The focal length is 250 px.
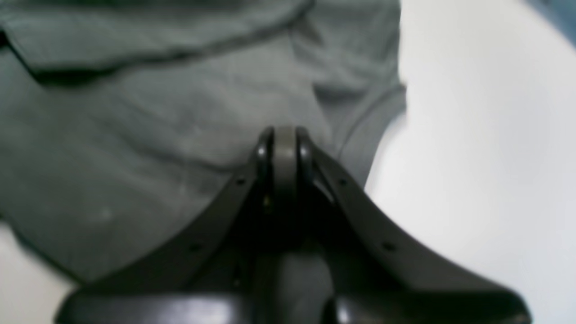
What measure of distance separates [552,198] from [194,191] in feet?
0.942

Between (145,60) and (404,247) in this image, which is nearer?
(404,247)

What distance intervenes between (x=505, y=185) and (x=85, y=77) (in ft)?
0.958

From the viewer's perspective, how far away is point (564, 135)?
0.816 ft

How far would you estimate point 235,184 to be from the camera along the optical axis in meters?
0.084

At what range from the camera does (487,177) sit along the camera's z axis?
0.195 metres

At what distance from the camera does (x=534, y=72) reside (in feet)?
0.920

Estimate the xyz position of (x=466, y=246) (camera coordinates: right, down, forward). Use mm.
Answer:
(120, 56, 165)

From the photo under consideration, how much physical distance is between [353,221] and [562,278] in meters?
0.231

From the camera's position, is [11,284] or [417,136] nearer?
[11,284]

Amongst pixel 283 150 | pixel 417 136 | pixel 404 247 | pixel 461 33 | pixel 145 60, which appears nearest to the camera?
pixel 404 247

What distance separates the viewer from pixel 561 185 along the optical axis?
0.217 meters

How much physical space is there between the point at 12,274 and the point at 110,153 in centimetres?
5.9

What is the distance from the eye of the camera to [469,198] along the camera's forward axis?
0.181 metres

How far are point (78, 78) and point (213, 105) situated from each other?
0.211 ft

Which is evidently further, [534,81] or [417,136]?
[534,81]

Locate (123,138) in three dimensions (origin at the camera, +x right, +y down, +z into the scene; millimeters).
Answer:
(-80, -12, 119)

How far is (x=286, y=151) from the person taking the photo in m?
0.095

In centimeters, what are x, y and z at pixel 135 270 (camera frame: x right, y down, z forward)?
(-3.2, 2.2, 5.1)

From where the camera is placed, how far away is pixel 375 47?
18.9 centimetres

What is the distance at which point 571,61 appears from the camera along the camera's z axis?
0.323m

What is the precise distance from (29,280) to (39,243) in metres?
0.017

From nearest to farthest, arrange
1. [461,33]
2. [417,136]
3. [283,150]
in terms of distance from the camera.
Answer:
[283,150]
[417,136]
[461,33]
